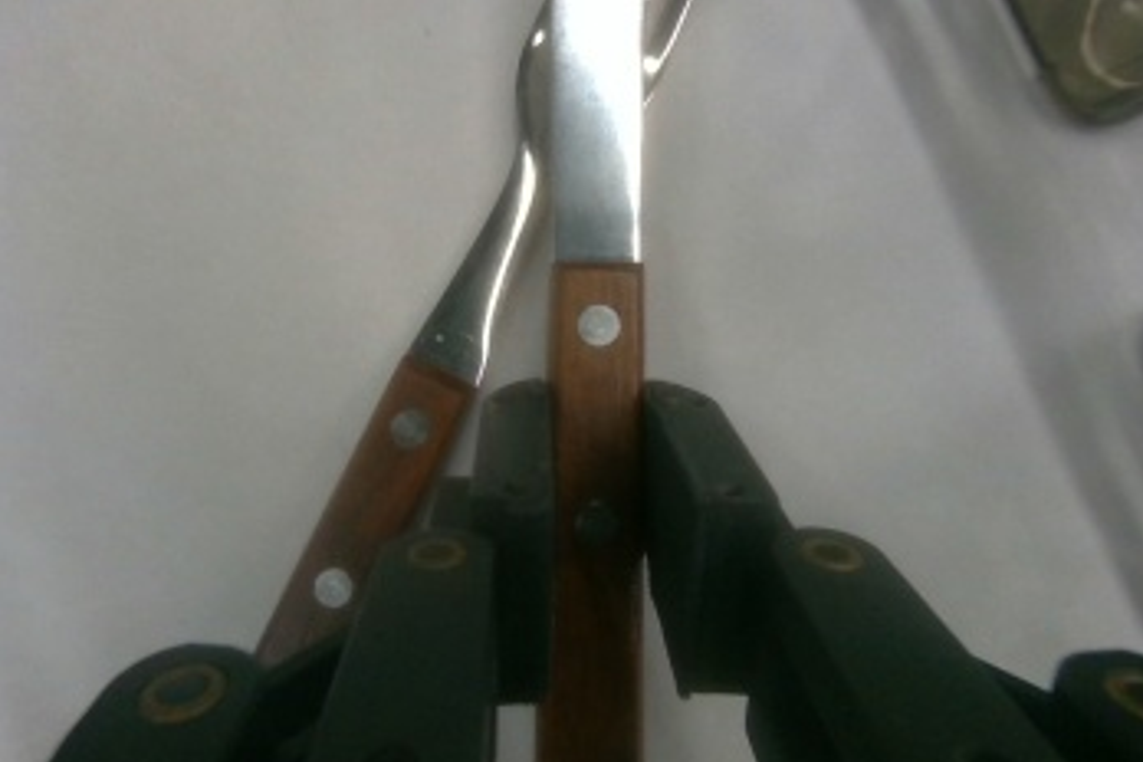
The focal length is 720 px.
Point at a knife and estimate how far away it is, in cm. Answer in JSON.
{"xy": [592, 711], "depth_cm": 8.5}
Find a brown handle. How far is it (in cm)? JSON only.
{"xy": [412, 425], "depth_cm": 11.3}
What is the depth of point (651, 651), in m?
0.105
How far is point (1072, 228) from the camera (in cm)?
12.9
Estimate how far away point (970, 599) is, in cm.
12.3
